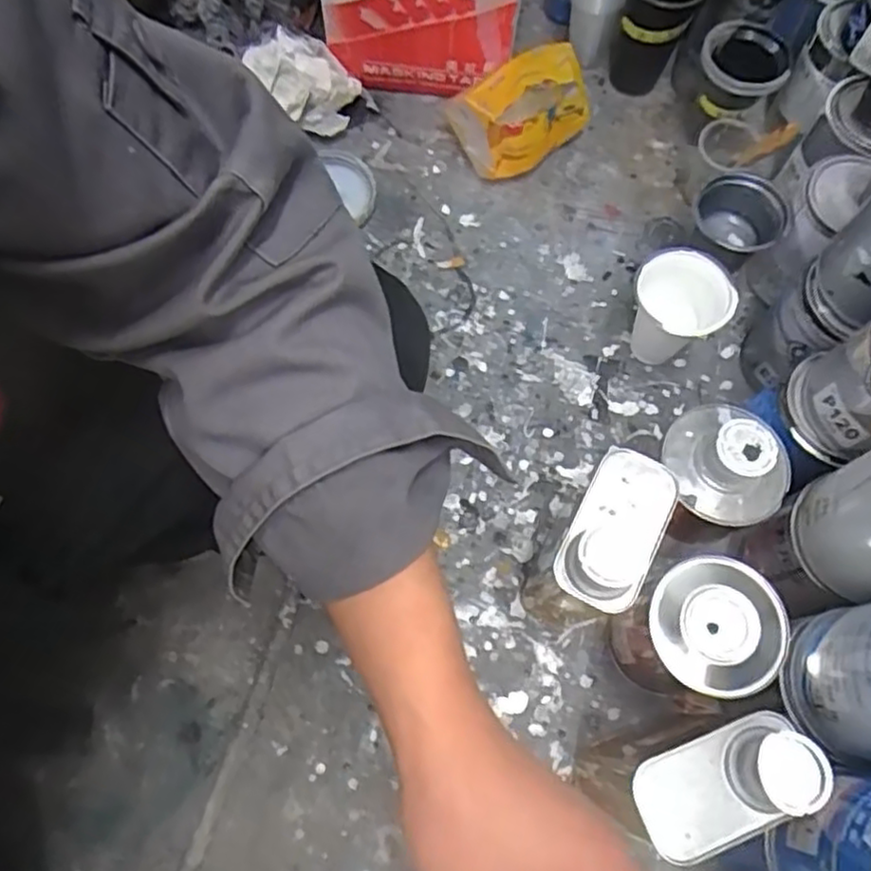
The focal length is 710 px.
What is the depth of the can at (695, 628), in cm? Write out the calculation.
Edges: (620, 666), (782, 665)
True size ≈ 13.2 cm
Apparent size = √((782 − 620)² + (666 − 665)²) = 162 px
Depth = focal length × true size ÷ apparent size = 710 × 13.2 ÷ 162 = 57.9 cm
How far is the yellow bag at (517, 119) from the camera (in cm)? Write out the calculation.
Edges: (462, 150), (581, 69)
True size ≈ 16.5 cm
Apparent size = √((581 − 462)² + (150 − 69)²) = 144 px
Depth = focal length × true size ÷ apparent size = 710 × 16.5 ÷ 144 = 81.4 cm
